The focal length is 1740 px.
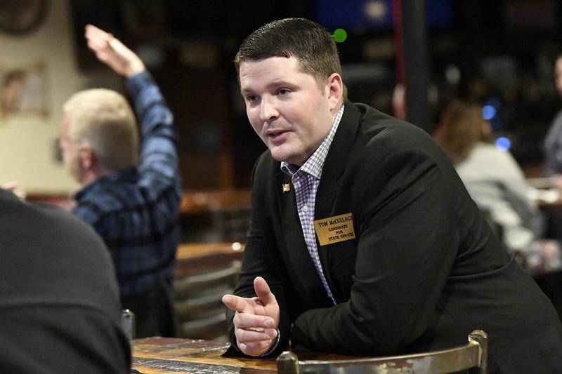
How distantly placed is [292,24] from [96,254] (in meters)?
2.07

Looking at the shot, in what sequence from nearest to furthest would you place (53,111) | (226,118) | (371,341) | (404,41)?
1. (371,341)
2. (404,41)
3. (53,111)
4. (226,118)

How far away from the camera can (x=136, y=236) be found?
261 inches

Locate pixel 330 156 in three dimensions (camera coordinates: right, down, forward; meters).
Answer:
(0.12, -0.07, 4.20)

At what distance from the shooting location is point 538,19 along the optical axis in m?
22.7

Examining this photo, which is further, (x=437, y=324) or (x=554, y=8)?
(x=554, y=8)

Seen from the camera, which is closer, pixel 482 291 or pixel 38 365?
pixel 38 365

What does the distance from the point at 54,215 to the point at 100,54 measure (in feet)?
15.4

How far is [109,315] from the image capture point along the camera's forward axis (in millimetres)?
2123

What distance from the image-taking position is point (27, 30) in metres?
16.8

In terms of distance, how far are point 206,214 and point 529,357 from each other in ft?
45.5

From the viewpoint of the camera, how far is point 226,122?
20609mm

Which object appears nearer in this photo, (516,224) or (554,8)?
(516,224)

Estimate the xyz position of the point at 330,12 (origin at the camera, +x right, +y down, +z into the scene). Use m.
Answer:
(0.57, -2.03, 20.11)

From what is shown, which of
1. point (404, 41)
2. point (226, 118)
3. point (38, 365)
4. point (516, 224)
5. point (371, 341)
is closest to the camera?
point (38, 365)

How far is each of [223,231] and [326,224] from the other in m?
7.91

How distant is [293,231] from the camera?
14.1 ft

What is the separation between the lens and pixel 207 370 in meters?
3.77

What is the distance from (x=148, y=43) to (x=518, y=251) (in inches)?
351

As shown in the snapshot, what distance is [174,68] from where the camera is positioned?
1994 centimetres

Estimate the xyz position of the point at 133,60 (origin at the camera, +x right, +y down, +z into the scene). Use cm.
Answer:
(-60, -51, 701)

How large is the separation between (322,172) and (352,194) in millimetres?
154

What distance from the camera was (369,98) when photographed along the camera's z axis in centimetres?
2222
